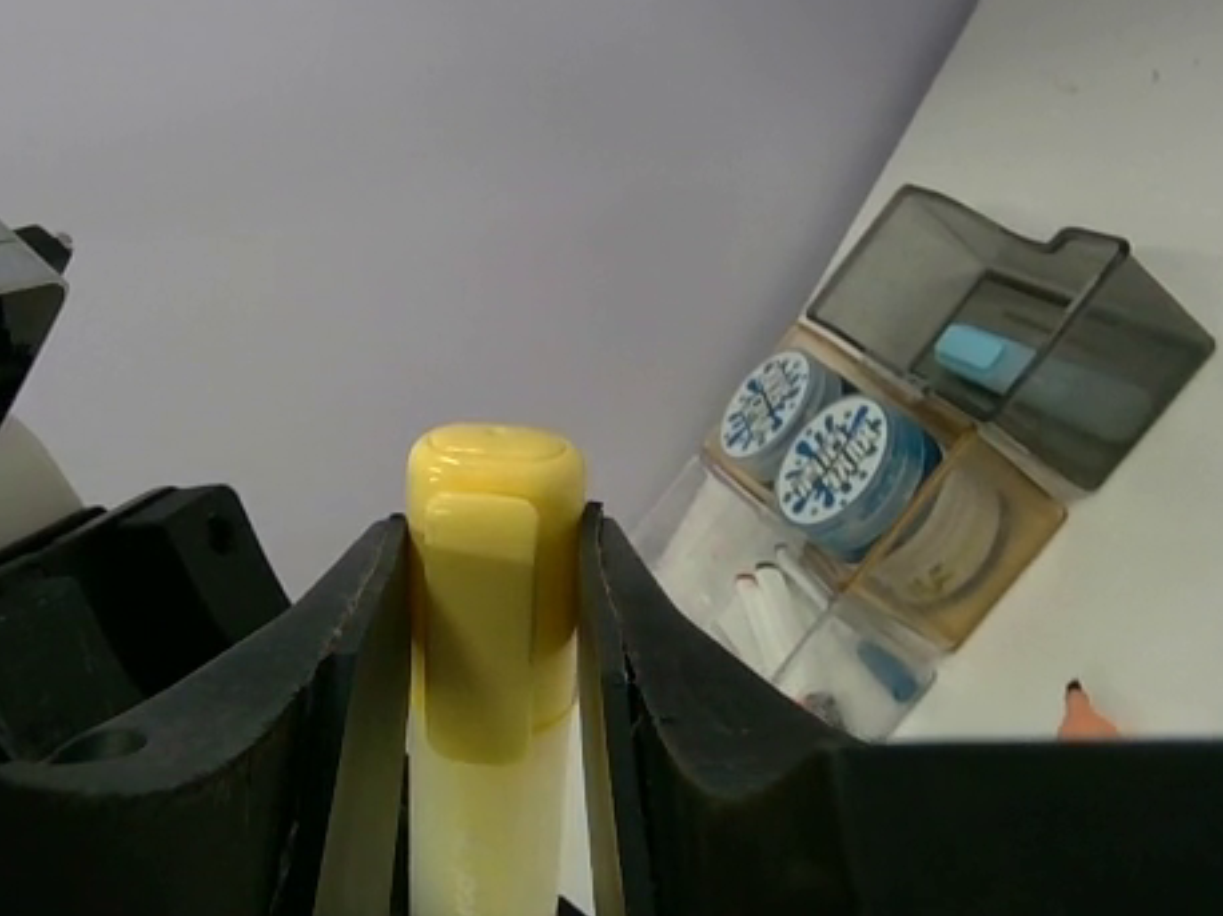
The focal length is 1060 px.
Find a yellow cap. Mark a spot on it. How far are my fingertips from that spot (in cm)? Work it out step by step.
Where the fingertips would meet: pixel (497, 550), depth ≈ 14.9 cm
Yellow cap: pixel (495, 498), depth ≈ 13.5 cm
Forward = object depth - fingertip depth = 13.5 - 14.9 = -1.4 cm
Right of the fingertips ≈ 0.0 cm
Down from the fingertips ≈ -0.8 cm
Distance = √(forward² + right² + down²) = √((-1.4)² + 0.0² + (-0.8)²) = 1.6 cm
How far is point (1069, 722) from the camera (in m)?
0.352
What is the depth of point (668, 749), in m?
0.072
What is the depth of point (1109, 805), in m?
0.033
